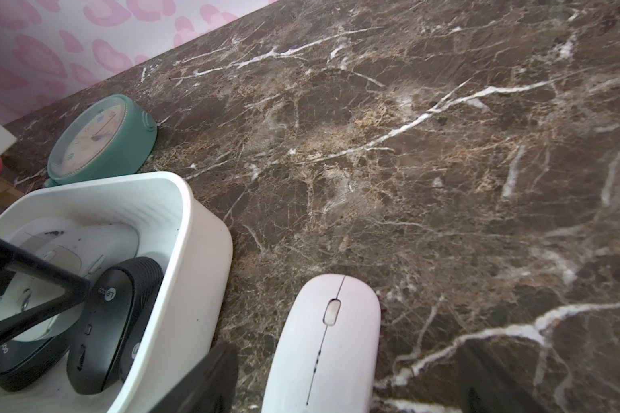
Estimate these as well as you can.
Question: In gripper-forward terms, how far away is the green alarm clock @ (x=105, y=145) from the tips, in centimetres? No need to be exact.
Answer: 24 cm forward.

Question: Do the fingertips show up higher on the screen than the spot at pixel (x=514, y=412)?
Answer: Yes.

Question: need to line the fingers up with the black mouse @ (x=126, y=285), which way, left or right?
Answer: I'm going with left.

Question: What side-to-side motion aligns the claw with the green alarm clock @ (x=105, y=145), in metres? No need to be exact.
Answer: That's 0.27 m left.

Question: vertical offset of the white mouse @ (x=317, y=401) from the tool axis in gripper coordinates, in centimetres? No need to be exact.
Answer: It's 6 cm down in the gripper's frame.

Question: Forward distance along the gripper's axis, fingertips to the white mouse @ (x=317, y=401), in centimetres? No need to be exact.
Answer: Estimated 2 cm.

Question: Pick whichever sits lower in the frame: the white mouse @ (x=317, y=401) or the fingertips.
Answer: In the frame, the white mouse @ (x=317, y=401) appears lower than the fingertips.

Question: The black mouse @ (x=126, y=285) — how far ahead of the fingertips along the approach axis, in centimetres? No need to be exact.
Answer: It's 10 cm.

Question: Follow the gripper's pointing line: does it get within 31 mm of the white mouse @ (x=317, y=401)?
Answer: no

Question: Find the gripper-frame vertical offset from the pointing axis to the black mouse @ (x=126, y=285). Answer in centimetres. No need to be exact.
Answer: It's 6 cm down.

